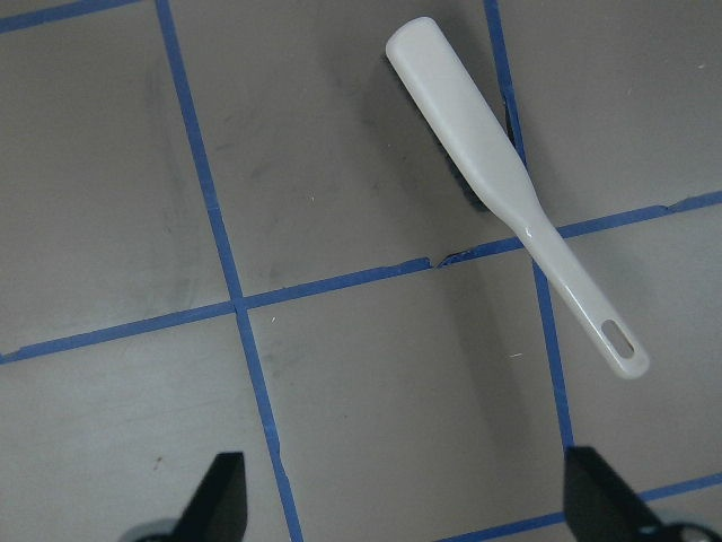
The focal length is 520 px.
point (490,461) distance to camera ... 0.44 meters
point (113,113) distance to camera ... 0.38 meters
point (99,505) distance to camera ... 0.43 meters
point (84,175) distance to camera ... 0.39 meters
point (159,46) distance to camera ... 0.38 meters
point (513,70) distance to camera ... 0.39 meters
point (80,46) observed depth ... 0.38 meters
